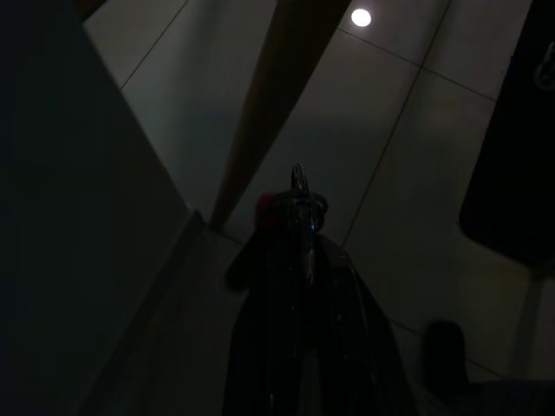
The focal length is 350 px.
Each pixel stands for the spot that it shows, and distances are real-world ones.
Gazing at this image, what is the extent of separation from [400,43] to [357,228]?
1.553 ft

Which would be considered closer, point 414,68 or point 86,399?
point 86,399

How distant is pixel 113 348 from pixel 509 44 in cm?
107.8

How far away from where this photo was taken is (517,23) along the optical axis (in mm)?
854

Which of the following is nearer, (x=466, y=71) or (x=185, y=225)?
(x=185, y=225)

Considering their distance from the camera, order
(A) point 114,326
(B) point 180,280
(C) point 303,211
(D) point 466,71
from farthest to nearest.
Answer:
(D) point 466,71
(B) point 180,280
(A) point 114,326
(C) point 303,211

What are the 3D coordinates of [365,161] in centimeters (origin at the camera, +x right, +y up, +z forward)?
(18.1, 10.8, 74.7)

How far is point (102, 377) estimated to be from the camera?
1.729 ft

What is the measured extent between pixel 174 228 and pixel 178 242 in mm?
43

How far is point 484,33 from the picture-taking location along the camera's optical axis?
2.772ft

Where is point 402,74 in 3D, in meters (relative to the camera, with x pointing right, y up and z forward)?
(0.286, 0.326, 0.811)

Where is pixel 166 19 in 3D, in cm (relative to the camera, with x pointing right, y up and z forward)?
(-27.0, 44.8, 78.9)

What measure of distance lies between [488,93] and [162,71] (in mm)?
764

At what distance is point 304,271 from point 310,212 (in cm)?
2.3

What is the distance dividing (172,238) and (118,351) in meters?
0.197

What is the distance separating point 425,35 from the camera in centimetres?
83.3

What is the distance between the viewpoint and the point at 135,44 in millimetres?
768

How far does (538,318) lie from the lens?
698 mm

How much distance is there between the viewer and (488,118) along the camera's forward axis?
0.805 metres

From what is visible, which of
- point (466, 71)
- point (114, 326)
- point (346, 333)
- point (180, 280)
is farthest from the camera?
point (466, 71)

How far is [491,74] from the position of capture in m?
0.825

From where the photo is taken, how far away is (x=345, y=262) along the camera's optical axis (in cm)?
8.5
